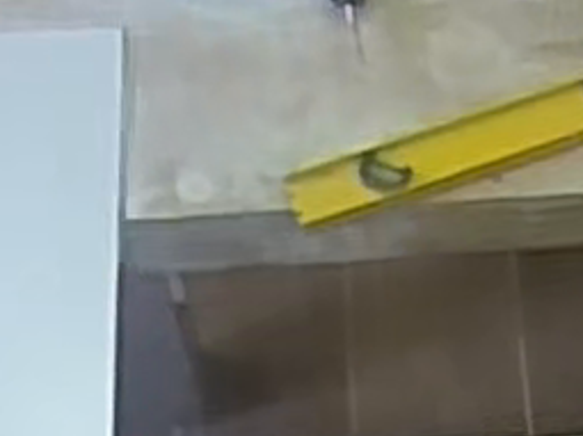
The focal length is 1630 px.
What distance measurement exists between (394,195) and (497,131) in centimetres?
11.3

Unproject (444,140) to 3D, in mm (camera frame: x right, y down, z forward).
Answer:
(134, -68, 1424)

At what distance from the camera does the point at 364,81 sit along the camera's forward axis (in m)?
1.47

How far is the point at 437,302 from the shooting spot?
193.5cm

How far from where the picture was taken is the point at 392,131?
1.42 metres

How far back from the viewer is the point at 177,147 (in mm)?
1439

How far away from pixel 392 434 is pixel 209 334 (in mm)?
249

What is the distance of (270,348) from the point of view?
1.93 metres

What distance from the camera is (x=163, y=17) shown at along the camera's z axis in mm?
1512

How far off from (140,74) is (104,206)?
432mm

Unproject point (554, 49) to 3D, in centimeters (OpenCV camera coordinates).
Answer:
(24.0, -15.4, 147.5)

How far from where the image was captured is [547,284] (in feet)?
6.25

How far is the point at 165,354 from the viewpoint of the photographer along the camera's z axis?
6.217ft

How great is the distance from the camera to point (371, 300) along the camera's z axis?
1.93m

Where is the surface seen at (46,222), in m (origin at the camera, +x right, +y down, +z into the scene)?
(-0.158, 0.003, 1.074)
